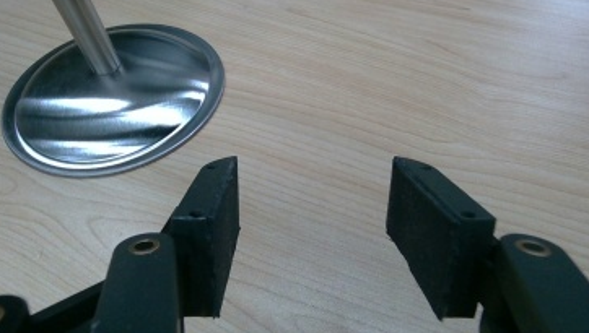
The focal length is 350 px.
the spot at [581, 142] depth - 8.5 in
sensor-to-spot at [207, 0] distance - 11.9 in
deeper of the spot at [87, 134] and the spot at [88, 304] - The spot at [87, 134]
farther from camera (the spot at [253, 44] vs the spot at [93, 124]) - The spot at [253, 44]
